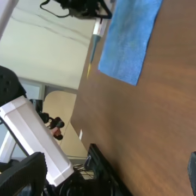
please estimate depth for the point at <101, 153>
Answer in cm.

58.2 cm

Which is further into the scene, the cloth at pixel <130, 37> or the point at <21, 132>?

The cloth at pixel <130, 37>

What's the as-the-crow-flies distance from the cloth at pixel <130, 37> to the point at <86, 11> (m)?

0.153 m

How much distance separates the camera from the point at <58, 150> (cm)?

39.3 cm

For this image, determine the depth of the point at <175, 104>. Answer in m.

0.338 m

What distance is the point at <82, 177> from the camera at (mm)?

410 mm

